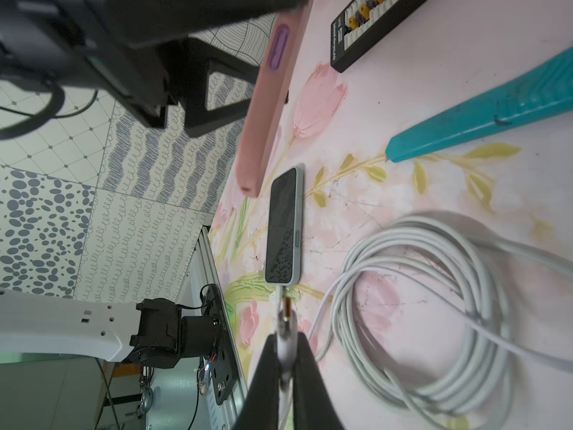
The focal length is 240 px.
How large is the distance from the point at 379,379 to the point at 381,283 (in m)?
0.07

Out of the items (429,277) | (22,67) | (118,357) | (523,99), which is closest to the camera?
(22,67)

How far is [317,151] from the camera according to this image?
1.045ft

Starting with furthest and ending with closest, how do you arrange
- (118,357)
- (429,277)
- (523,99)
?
(118,357) → (429,277) → (523,99)

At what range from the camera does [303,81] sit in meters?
0.38

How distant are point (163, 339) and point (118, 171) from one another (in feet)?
1.22

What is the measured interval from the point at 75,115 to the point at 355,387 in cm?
63.3

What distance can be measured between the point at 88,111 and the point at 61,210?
21.8cm

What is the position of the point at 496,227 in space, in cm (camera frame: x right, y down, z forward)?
(13.3, 0.7, 15.4)

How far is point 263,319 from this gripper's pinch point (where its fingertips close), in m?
0.27

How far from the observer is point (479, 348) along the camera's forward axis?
0.458 feet

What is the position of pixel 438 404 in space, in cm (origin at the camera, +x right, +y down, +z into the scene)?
(9.4, 10.9, 15.2)

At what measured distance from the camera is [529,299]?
0.14 meters

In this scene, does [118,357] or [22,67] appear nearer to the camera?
[22,67]

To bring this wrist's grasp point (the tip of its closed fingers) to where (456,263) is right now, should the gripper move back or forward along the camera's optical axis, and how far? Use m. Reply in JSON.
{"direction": "forward", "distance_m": 0.059}

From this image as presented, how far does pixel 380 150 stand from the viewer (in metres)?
0.24

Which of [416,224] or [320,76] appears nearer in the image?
[416,224]

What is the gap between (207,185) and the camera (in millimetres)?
644

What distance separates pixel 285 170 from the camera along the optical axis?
1.232 ft

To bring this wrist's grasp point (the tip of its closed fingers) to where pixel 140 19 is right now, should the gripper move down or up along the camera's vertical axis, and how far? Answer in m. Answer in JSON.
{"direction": "up", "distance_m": 0.112}

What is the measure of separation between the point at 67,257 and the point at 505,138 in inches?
31.97

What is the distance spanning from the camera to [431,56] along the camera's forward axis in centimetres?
21.2

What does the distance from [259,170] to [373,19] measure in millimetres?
256

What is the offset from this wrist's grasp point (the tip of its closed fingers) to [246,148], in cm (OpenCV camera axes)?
(-1.6, -7.4, 0.2)

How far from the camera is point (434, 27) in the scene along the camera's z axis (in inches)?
8.40

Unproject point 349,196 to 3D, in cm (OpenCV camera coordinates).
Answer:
(6.8, -1.9, 25.9)

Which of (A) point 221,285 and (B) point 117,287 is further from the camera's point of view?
(B) point 117,287
